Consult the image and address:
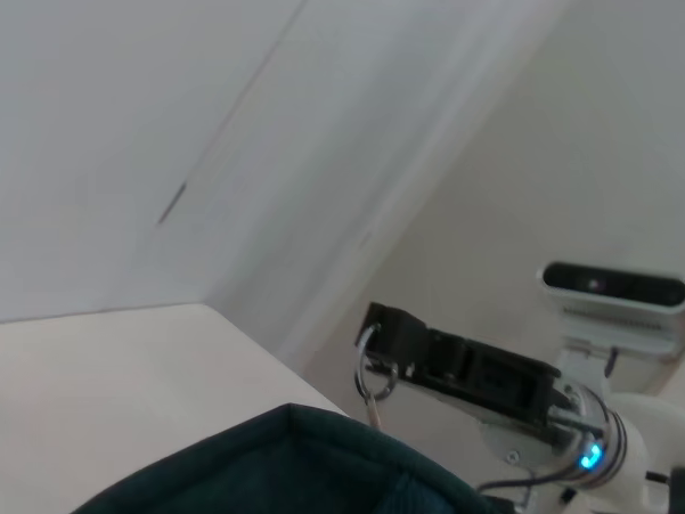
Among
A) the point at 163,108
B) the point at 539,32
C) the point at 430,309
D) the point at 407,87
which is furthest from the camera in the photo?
the point at 430,309

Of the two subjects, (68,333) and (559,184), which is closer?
(68,333)

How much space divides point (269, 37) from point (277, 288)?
52.9 centimetres

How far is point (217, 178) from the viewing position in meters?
0.650

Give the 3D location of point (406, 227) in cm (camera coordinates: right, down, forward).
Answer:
(14.9, -6.9, 161.9)

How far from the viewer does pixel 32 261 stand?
0.501m

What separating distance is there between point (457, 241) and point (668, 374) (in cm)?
54.8

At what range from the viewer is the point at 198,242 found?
0.708m

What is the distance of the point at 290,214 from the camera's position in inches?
34.62

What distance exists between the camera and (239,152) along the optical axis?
653mm

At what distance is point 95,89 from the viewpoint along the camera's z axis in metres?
0.438

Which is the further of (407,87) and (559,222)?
(559,222)

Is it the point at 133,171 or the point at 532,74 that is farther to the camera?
the point at 532,74

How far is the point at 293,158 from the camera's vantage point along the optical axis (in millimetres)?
771

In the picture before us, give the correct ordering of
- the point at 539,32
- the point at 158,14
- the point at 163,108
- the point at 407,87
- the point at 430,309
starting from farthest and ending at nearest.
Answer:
the point at 430,309
the point at 539,32
the point at 407,87
the point at 163,108
the point at 158,14

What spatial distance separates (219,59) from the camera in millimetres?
529

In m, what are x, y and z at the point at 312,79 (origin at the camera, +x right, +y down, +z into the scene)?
(-0.029, -0.175, 0.685)

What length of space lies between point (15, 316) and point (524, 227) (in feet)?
4.185

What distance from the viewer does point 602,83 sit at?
1560 millimetres

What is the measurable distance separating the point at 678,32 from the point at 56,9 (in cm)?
149.0

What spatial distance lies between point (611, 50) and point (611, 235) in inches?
16.08

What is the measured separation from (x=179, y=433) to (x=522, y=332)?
120.5 centimetres

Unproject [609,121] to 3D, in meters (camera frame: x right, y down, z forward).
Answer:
(0.594, -0.303, 1.562)
